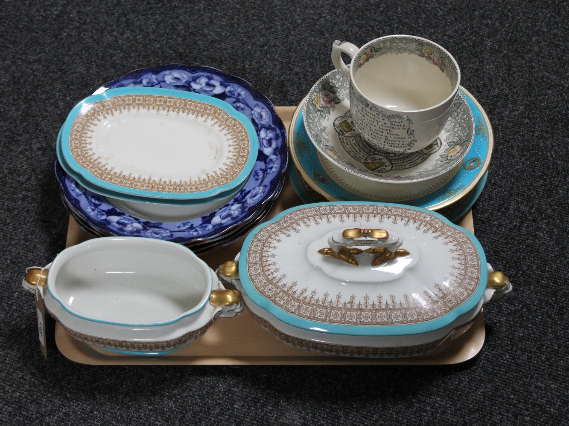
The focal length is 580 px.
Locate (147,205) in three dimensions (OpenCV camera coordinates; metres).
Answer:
(-0.17, -0.01, 0.71)

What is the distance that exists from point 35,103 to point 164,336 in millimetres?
624

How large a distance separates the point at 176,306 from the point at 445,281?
1.03 ft

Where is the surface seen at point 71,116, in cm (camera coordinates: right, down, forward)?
(-27, -13, 74)

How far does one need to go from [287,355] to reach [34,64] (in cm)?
75

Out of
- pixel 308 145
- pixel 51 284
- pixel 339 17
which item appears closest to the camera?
pixel 51 284

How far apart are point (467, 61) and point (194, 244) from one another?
687mm

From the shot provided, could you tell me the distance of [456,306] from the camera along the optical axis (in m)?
0.57

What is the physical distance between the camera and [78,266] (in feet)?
2.18

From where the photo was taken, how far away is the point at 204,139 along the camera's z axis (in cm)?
76

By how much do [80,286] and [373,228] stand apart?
1.16ft

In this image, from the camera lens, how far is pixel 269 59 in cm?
109

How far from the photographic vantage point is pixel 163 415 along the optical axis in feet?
2.50

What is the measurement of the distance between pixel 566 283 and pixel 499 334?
0.14 metres

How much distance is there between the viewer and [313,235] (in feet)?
1.99

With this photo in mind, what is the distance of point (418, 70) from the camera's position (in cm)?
74

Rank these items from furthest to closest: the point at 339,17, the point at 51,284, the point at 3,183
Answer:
the point at 339,17 → the point at 3,183 → the point at 51,284

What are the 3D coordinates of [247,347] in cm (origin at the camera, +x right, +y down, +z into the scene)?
(-4, 16, 70)

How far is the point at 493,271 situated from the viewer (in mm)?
609

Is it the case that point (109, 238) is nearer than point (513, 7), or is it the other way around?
point (109, 238)

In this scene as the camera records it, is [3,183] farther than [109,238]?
Yes

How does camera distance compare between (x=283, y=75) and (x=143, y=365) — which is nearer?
(x=143, y=365)

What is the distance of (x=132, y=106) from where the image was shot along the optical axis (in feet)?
2.53
